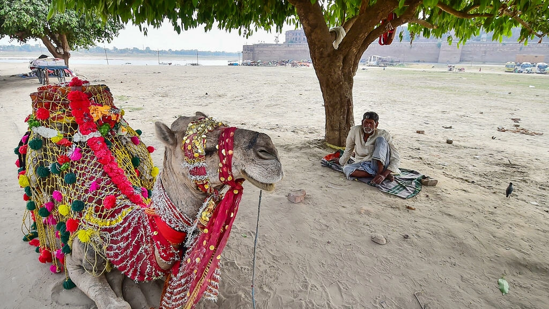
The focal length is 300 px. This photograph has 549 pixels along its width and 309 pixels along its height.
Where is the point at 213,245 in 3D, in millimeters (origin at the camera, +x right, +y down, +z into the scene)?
(-345, 513, 1680)

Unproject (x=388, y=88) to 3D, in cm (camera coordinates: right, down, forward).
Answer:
(675, -387, 1764)

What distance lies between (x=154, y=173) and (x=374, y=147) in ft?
11.1

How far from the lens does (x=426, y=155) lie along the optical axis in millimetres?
6227

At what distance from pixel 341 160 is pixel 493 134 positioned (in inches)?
215

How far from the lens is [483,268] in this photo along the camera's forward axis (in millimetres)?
2842

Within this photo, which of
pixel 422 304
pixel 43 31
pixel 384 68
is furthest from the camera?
pixel 384 68

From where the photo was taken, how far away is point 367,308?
2361 mm

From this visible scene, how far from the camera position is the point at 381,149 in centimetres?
471

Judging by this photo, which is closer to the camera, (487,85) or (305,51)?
(487,85)

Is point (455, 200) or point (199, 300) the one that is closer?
point (199, 300)

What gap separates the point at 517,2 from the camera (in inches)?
139

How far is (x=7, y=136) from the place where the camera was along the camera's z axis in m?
6.35

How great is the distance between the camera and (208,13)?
190 inches

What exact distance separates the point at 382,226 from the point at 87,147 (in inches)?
124

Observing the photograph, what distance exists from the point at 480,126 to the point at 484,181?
16.4 feet

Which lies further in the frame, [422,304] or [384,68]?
[384,68]

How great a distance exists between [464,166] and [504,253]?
9.58 feet

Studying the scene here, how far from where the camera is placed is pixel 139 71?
97.0ft

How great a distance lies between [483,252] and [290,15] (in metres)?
5.13

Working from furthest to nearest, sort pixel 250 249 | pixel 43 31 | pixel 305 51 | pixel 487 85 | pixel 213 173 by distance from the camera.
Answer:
pixel 305 51
pixel 487 85
pixel 43 31
pixel 250 249
pixel 213 173

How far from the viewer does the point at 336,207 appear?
3947 millimetres

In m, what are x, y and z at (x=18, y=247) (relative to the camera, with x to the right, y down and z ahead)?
(-2.45, 0.89, 2.87)
